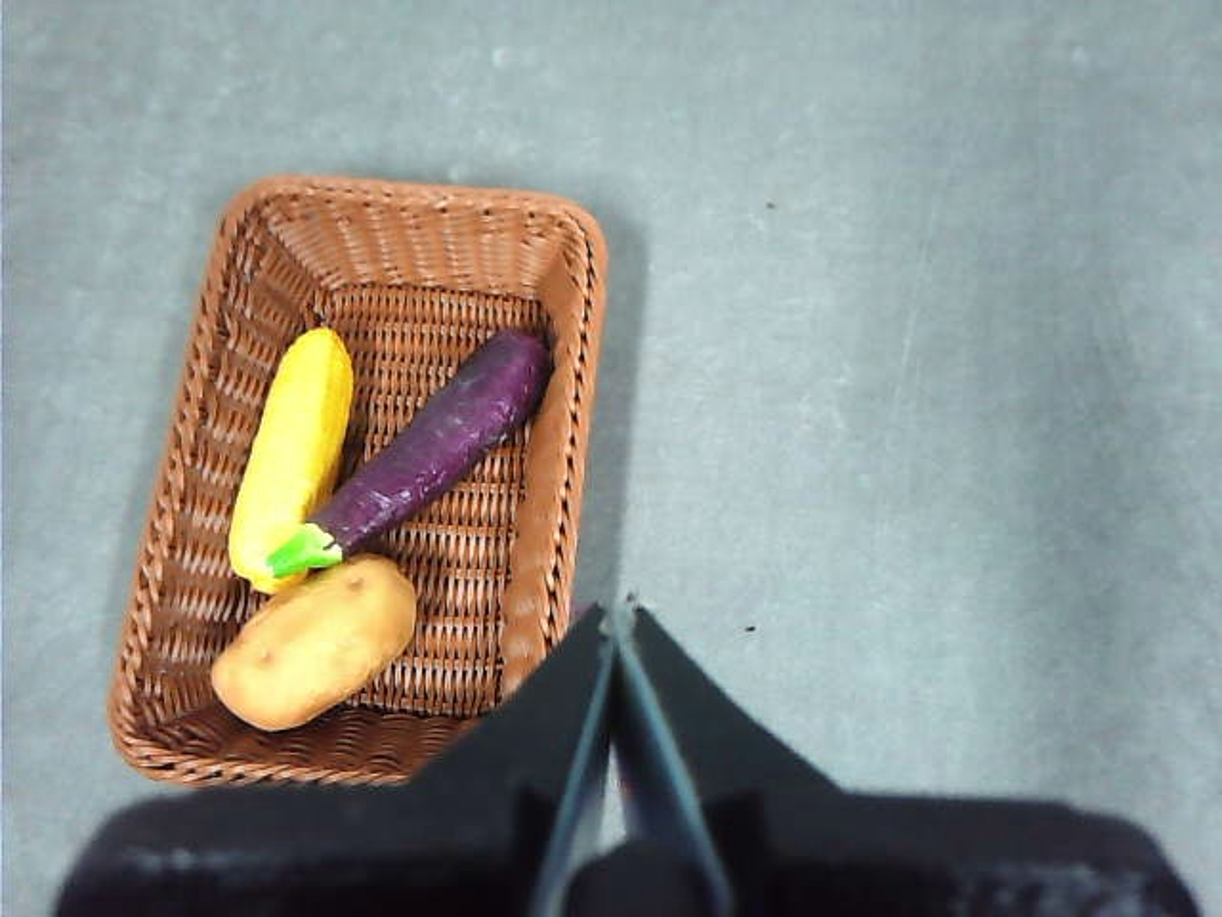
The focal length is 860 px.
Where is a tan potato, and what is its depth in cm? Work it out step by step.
Position in the image: (316, 644)
Edge pixels: (275, 594), (358, 691)
Size in pixels = sqrt((358 - 275)**2 + (691 - 594)**2) = 128 px
True size ~ 5.6 cm
Distance = focal length * true size / size in pixels = 860 * 5.6 / 128 = 37.6 cm
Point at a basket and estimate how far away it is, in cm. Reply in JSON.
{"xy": [554, 346], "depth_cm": 44.5}
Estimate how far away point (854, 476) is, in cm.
46.6
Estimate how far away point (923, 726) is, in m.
0.434
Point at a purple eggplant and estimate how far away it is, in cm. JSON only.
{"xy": [430, 449], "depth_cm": 40.2}
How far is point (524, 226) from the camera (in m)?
0.432
